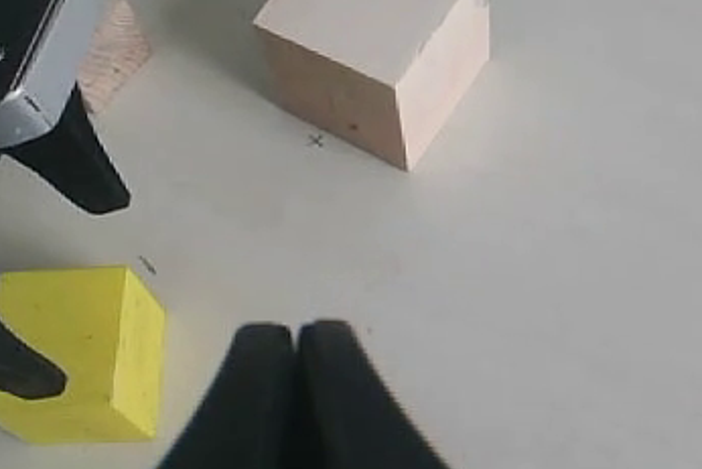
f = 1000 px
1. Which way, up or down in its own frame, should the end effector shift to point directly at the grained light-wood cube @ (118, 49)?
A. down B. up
A
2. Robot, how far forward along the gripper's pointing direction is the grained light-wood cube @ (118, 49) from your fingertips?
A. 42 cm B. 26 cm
A
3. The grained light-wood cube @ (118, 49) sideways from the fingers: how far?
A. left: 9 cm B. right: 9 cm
A
